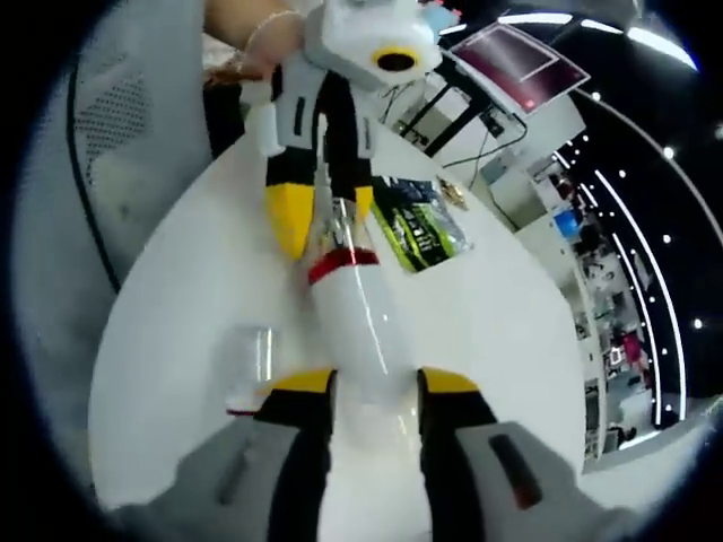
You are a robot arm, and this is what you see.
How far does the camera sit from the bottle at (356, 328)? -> 11.9 centimetres
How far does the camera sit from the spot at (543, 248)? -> 220.6 centimetres
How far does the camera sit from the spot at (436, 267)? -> 24.7 centimetres
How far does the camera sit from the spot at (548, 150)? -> 303.8 centimetres
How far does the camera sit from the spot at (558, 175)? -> 367.5 centimetres
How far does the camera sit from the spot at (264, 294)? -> 13.3 centimetres
